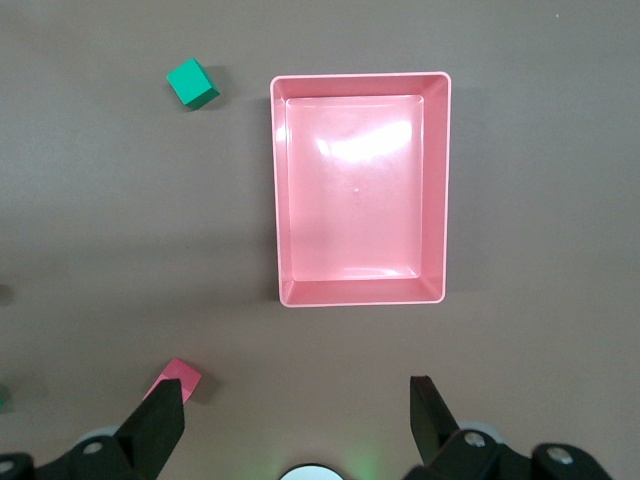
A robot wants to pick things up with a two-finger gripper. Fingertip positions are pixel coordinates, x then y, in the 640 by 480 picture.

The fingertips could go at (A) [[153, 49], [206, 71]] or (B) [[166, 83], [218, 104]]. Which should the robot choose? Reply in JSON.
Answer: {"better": "B", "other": "finger_hits_object"}

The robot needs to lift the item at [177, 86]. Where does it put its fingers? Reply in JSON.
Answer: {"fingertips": [[177, 99], [215, 73]]}

